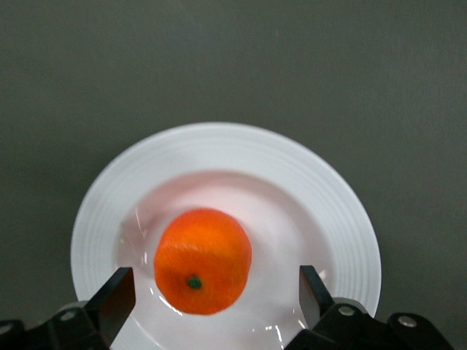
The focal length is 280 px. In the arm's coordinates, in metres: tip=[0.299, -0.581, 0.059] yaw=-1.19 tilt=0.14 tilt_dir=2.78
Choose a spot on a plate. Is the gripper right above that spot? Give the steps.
Plate: pixel (300, 214)
Where the gripper would land: (219, 279)
Error right in the image ≈ 0.052 m
Error up in the image ≈ 0.029 m
Image right, in the arm's axes = (cos(yaw), sin(yaw)) = (cos(-1.19), sin(-1.19)) = (0.372, -0.928)
Image up, in the arm's axes = (-sin(yaw), cos(yaw)) = (0.928, 0.372)
Move = error right × image right + error up × image up = 0.052 × (0.372, -0.928) + 0.029 × (0.928, 0.372) = (0.046, -0.037) m
New position = tip + move = (0.299, -0.581) + (0.046, -0.037) = (0.345, -0.618) m
Distance to move = √(0.046² + (-0.037)²) = 0.059 m
Lined up (within 0.02 m)? 0.059 ≥ 0.02, so no
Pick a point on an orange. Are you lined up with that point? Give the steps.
Orange: pixel (203, 253)
Where the gripper would land: (219, 279)
Error right in the image ≈ -0.010 m
Error up in the image ≈ 0.016 m
Image right, in the arm's axes = (cos(yaw), sin(yaw)) = (cos(-1.19), sin(-1.19)) = (0.372, -0.928)
Image up, in the arm's axes = (-sin(yaw), cos(yaw)) = (0.928, 0.372)
Move = error right × image right + error up × image up = -0.010 × (0.372, -0.928) + 0.016 × (0.928, 0.372) = (0.011, 0.015) m
New position = tip + move = (0.299, -0.581) + (0.011, 0.015) = (0.310, -0.566) m
Distance to move = √(0.011² + 0.015²) = 0.019 m
Lined up (within 0.02 m)? 0.019 < 0.02, so yes
